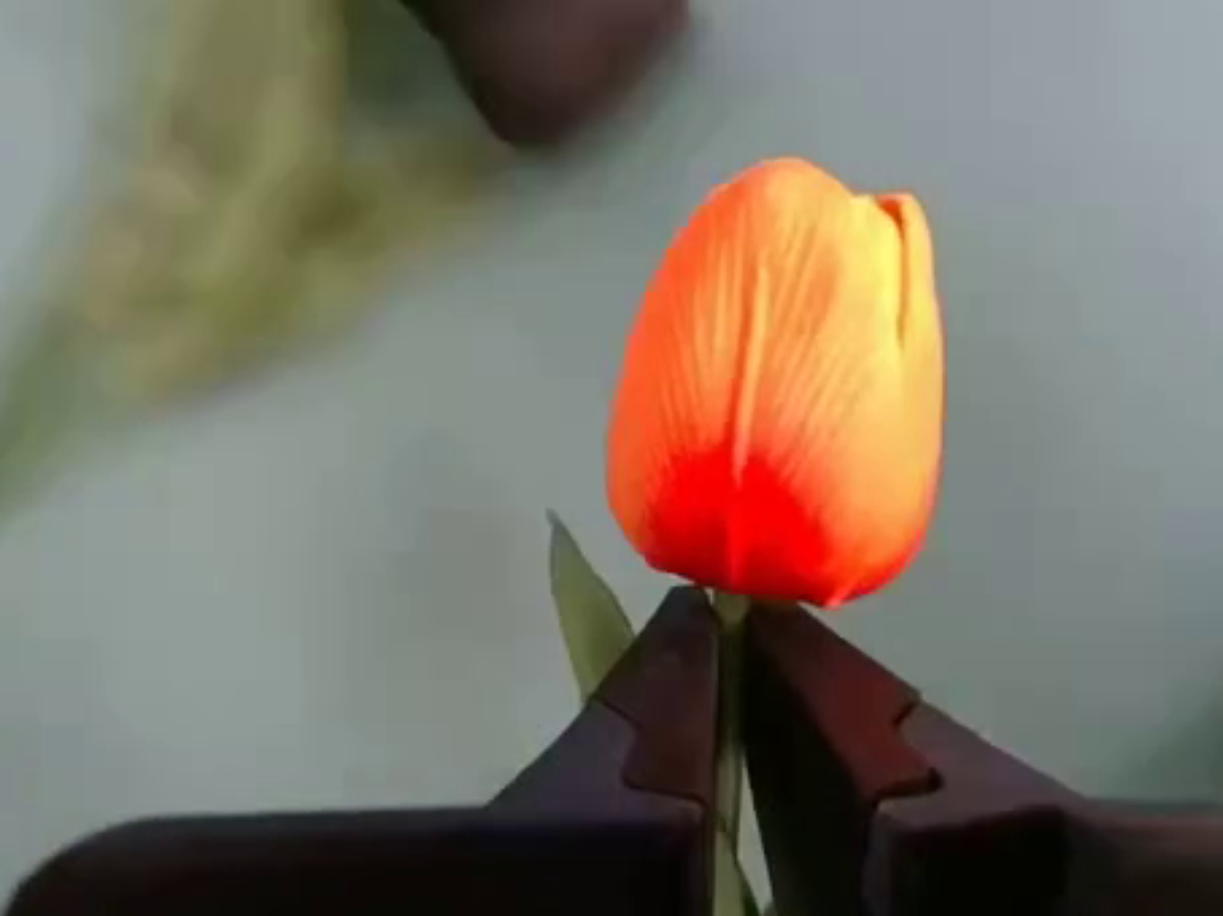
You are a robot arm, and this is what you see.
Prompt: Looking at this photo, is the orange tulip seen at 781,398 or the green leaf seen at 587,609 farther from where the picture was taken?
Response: The green leaf, by depth.

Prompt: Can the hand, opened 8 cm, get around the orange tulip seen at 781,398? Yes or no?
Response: yes

